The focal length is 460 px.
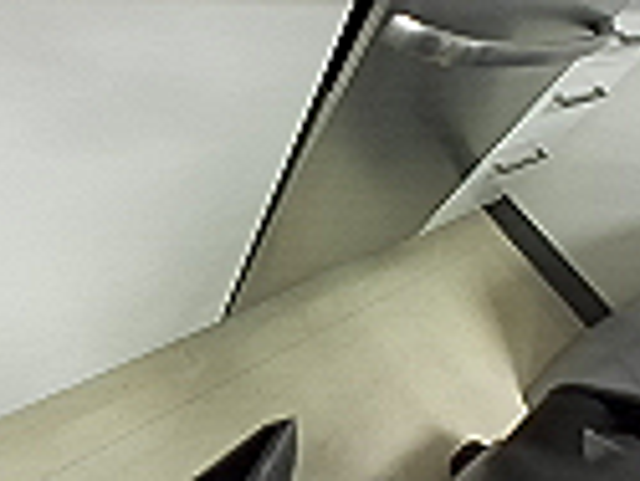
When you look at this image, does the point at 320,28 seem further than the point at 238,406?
No

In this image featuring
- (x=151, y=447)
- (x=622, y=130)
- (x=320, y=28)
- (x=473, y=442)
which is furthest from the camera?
(x=622, y=130)

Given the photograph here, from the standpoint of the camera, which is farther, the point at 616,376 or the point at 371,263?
the point at 371,263

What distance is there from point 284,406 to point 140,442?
0.283 metres

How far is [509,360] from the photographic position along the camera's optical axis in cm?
131.6

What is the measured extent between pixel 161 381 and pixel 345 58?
75.3cm

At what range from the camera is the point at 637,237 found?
132.7 centimetres

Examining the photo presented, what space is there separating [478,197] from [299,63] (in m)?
1.064

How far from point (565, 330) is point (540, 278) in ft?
0.647

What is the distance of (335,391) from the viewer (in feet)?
3.527

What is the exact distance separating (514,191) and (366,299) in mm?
726

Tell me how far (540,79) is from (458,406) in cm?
80.2

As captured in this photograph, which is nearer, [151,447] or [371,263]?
[151,447]

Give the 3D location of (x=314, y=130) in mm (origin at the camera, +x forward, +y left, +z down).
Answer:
(574, 5, -136)

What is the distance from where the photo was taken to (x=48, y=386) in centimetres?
79.6

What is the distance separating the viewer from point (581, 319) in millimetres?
1530

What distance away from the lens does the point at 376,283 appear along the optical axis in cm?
130.8

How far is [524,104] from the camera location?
3.037 feet

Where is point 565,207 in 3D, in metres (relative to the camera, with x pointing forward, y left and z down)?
(1.466, -0.808, -0.110)

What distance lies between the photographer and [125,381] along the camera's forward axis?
3.094ft

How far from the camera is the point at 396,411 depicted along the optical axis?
3.600 feet

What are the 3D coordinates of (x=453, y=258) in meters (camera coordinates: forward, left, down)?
(1.490, -0.437, 0.059)

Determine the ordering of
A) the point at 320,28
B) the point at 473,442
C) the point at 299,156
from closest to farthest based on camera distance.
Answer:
1. the point at 320,28
2. the point at 299,156
3. the point at 473,442
